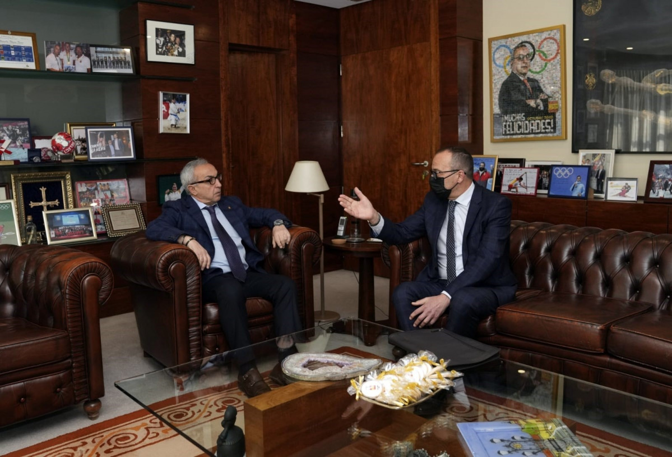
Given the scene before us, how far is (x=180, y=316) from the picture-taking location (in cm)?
324

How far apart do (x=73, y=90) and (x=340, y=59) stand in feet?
8.54

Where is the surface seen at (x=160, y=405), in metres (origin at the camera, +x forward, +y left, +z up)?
(2.11, 0.58, -0.58)

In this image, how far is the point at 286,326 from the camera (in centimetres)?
347

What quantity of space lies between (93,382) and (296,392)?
1.33m

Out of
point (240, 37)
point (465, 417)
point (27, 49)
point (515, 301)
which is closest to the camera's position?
point (465, 417)

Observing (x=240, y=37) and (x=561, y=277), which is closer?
(x=561, y=277)

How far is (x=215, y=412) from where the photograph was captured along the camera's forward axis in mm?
2066

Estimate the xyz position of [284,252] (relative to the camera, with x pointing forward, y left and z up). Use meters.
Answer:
(3.77, 0.31, -0.14)

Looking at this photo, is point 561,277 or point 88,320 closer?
point 88,320

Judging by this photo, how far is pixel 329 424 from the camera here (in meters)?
1.98

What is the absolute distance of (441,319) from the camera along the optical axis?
10.8ft

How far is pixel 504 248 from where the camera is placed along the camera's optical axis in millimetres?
3404

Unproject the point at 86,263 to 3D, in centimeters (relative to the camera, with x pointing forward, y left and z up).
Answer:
(293, 115, -16)

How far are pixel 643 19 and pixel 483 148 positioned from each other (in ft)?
5.35

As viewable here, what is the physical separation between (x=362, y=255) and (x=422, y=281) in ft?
2.39

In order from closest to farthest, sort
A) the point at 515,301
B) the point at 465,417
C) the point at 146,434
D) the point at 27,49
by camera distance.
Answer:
the point at 465,417, the point at 146,434, the point at 515,301, the point at 27,49

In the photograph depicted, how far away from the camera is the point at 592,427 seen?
1884 mm

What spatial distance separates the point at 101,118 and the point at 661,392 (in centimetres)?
437

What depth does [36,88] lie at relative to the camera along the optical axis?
4762 millimetres

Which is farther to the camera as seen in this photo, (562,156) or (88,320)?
(562,156)

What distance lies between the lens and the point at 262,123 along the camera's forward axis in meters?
5.95

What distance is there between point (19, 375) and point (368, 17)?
4576 mm
